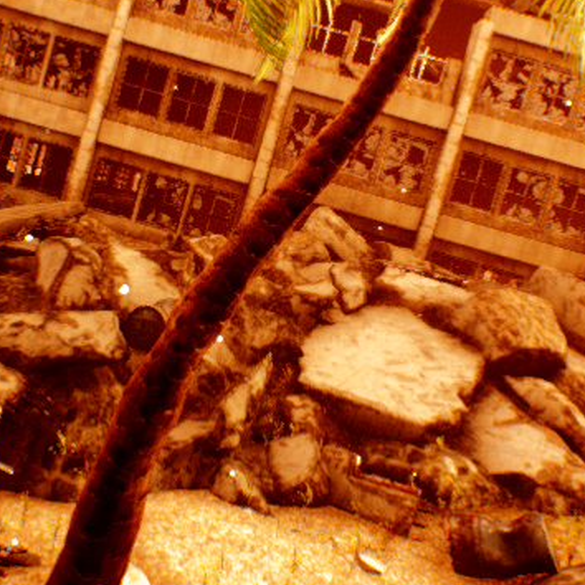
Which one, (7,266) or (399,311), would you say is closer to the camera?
(7,266)

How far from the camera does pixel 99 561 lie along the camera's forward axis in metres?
3.18

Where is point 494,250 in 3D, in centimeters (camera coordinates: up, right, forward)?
(132, 574, 1563)

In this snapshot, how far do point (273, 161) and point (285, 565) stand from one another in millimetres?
11994

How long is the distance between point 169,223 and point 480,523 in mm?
18934

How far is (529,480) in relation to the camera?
7.18 meters

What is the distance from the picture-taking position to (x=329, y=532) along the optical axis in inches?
224

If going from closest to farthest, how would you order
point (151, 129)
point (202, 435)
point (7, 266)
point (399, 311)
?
point (202, 435) → point (7, 266) → point (399, 311) → point (151, 129)

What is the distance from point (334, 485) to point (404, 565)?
110 cm

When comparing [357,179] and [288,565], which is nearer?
[288,565]

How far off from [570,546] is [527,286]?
6.11m

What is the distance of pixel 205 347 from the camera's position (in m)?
3.32

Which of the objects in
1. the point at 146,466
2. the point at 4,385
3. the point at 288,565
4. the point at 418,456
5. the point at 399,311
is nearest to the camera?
the point at 146,466

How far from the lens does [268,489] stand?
19.9 feet

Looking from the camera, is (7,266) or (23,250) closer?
(7,266)

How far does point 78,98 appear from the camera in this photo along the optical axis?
1430 cm

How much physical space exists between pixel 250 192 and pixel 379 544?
1076 centimetres

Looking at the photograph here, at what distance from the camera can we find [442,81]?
1494 cm

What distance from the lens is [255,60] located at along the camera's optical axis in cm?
1432

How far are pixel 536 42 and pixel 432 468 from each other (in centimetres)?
1319

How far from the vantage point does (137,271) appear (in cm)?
803

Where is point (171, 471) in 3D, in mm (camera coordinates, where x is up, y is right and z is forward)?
(-1798, -1270, 5605)

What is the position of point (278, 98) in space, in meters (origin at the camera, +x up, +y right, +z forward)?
(5.56, -0.43, 14.47)
